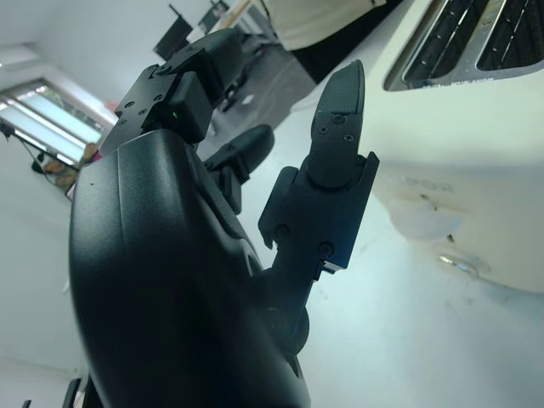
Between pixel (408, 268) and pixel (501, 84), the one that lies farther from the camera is pixel (408, 268).
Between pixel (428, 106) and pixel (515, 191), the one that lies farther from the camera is pixel (428, 106).
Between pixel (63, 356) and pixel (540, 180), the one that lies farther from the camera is pixel (63, 356).
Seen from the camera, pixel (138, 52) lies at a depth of 332.8 centimetres.
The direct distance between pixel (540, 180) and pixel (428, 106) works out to 5.9 centimetres.
